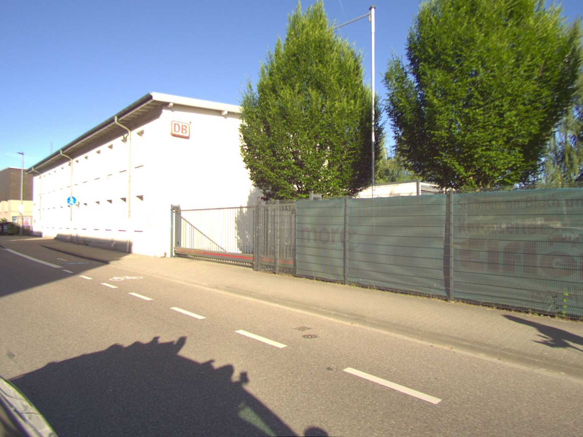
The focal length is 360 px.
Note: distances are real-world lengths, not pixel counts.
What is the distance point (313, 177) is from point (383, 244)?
119 inches

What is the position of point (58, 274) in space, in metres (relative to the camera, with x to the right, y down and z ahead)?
(-7.25, 1.69, 11.58)

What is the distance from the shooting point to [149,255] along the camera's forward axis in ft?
54.0

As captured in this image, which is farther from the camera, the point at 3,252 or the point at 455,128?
the point at 3,252

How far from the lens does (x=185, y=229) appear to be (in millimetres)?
16317

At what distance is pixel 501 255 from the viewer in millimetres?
6164

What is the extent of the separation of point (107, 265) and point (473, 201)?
44.6 ft

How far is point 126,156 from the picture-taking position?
1932 cm

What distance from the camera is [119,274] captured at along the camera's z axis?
11667 mm

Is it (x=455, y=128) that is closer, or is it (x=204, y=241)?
(x=455, y=128)

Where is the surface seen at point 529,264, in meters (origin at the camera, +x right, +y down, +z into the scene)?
(3.92, 0.75, 5.86)

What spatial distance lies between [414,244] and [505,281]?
5.77ft

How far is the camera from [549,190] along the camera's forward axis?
5.57m

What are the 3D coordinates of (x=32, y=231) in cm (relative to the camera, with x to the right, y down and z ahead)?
(-2610, 129, 3765)

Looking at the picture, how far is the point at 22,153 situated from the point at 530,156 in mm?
47580

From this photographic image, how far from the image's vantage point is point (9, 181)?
1713 inches

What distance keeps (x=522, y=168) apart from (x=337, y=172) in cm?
465

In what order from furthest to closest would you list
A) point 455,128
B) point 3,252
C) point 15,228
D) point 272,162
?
point 15,228, point 3,252, point 272,162, point 455,128

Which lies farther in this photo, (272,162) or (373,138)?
(272,162)

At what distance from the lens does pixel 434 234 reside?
7013mm

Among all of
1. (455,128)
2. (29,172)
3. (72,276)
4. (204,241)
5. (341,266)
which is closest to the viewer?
(455,128)

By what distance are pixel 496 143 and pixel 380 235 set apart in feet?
9.25

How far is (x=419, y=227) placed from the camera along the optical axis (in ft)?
23.9
